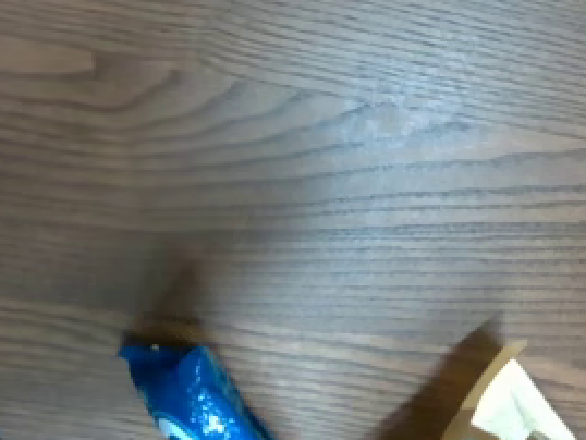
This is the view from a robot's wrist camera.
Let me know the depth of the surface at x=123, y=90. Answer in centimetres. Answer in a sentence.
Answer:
The surface at x=123, y=90 sits 35.1 cm from the camera.
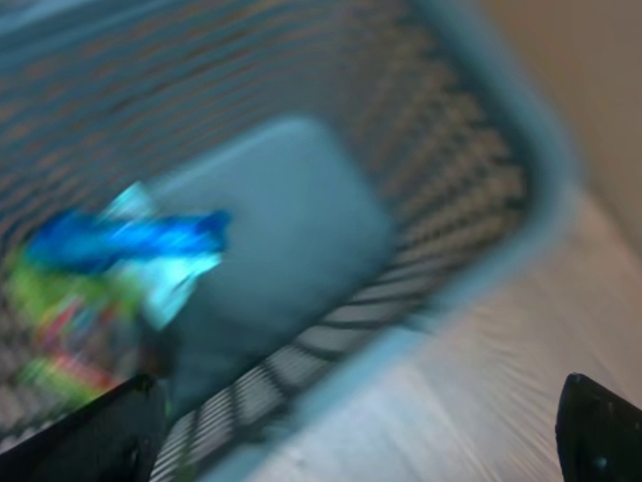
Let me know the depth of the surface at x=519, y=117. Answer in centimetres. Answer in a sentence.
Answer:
The surface at x=519, y=117 sits 29.7 cm from the camera.
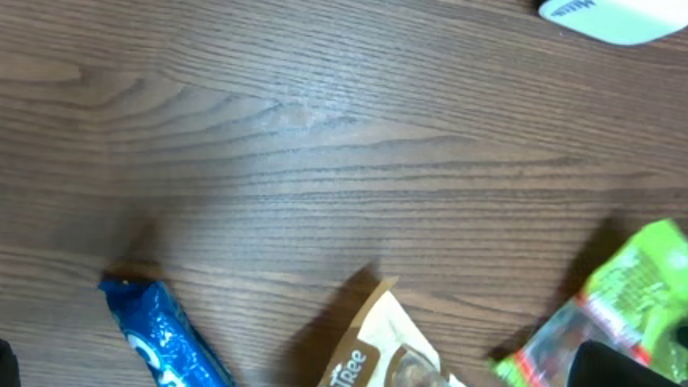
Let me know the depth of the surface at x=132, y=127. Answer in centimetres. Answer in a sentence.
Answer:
The surface at x=132, y=127 sits 33.2 cm from the camera.
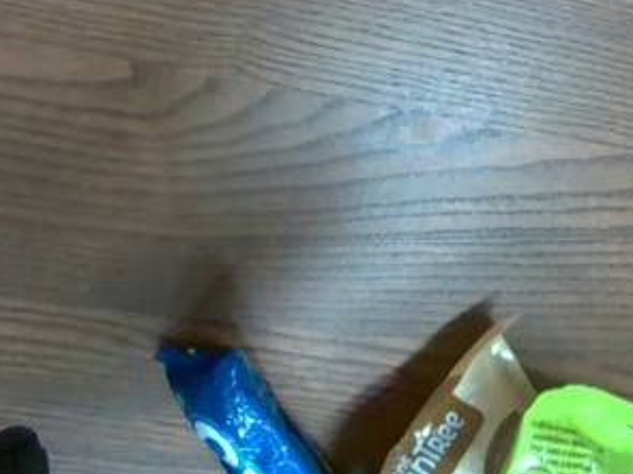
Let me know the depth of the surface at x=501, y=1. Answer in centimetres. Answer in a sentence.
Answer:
The surface at x=501, y=1 sits 35.1 cm from the camera.
